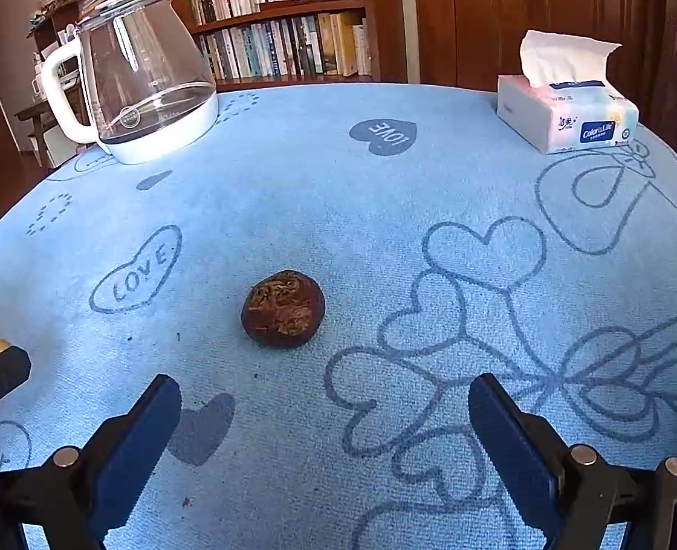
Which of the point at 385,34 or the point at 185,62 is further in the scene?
the point at 385,34

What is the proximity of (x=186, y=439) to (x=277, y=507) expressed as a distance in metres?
0.053

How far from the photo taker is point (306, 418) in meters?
0.148

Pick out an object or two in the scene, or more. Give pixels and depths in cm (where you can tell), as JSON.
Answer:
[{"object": "glass kettle", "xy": [143, 80]}, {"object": "tissue box", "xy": [567, 119], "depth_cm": 25.3}, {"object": "blue cloth", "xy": [300, 194], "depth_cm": 26.1}, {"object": "dark wrinkled fruit", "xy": [282, 307], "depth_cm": 16.6}]

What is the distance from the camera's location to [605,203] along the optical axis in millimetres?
218

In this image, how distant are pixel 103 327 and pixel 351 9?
3.592ft

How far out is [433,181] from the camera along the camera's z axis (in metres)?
0.256

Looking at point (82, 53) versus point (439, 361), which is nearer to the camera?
point (439, 361)

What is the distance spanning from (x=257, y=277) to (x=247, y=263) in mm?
15

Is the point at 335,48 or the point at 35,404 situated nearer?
the point at 35,404

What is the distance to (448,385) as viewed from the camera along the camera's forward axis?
0.150 metres

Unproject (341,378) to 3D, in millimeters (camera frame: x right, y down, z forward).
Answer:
(1, 46, 160)

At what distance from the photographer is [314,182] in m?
0.270

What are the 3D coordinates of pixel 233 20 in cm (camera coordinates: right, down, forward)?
(-36.3, -90.4, 105.6)

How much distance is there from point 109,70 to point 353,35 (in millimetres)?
885

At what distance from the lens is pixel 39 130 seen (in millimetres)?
2099

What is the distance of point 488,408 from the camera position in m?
0.098

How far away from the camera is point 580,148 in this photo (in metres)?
0.274
